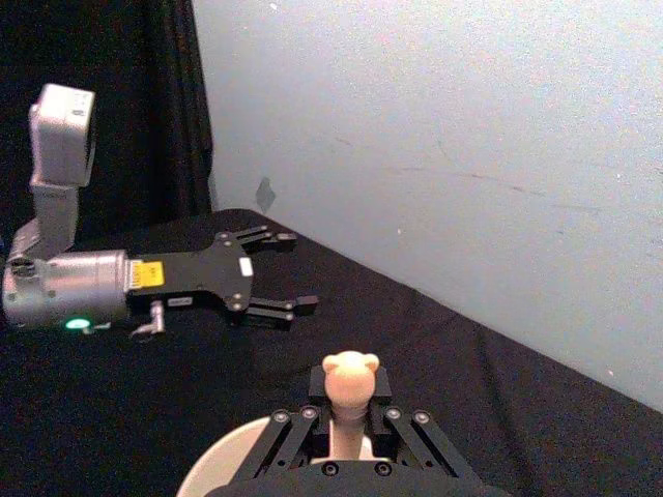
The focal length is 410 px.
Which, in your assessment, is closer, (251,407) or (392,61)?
(251,407)

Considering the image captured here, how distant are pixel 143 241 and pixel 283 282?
0.918 feet

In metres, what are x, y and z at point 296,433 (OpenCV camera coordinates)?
(-0.010, 0.056, 0.122)

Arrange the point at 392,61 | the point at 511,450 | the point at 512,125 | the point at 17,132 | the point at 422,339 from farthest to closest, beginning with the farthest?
the point at 17,132
the point at 392,61
the point at 422,339
the point at 512,125
the point at 511,450

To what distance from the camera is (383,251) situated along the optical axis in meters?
0.61

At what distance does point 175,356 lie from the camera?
440 millimetres

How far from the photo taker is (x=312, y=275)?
0.61m

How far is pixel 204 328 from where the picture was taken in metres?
0.49

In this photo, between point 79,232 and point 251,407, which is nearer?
point 251,407

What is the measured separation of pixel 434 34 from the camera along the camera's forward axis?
463 millimetres

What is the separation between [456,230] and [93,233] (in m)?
0.75

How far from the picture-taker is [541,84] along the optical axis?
39.7 cm

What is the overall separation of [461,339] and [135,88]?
2.593ft

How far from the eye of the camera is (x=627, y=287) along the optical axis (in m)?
0.39

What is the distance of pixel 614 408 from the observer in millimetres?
388

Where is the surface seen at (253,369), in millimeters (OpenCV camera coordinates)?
(-79, 126, 427)

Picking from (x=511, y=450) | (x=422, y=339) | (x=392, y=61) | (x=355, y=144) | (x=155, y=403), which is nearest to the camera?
(x=511, y=450)

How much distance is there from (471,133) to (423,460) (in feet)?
1.39

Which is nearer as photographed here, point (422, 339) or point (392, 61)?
point (422, 339)

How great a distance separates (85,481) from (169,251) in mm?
408

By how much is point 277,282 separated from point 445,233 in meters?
0.25

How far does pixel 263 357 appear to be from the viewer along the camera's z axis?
1.459 feet

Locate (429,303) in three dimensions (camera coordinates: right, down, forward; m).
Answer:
(0.135, 0.074, 0.546)
